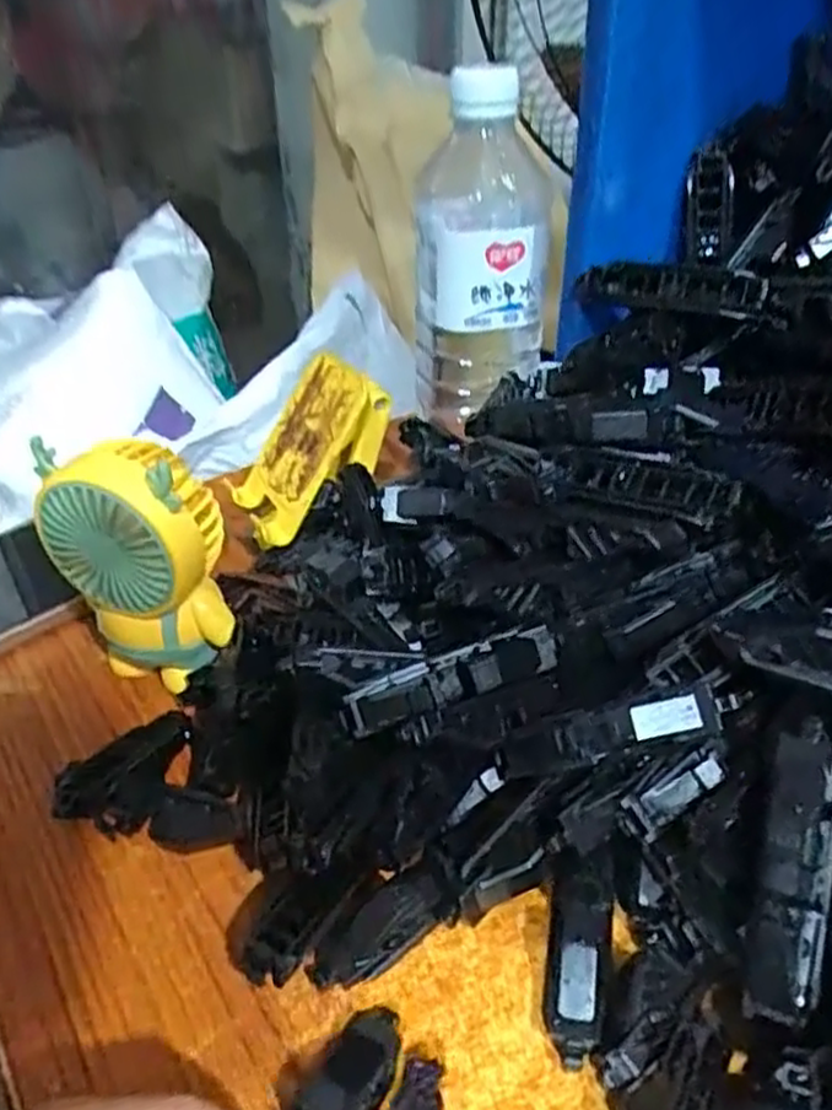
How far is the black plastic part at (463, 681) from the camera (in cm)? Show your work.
Opposite edges: (345, 716), (555, 642)
Physical size ≈ 7.8 cm
Size in pixels = √((555 − 345)² + (716 − 642)²) = 223 px
Focal length ≈ 840 px
Depth = focal length × physical size ÷ size in pixels = 840 × 7.8 ÷ 223 = 29.4 cm
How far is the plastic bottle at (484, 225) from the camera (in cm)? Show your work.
Opposite edges: (461, 67), (461, 432)
Physical size ≈ 18.6 cm
Size in pixels = 432 − 67 = 365 px
Depth = focal length × physical size ÷ size in pixels = 840 × 18.6 ÷ 365 = 42.8 cm
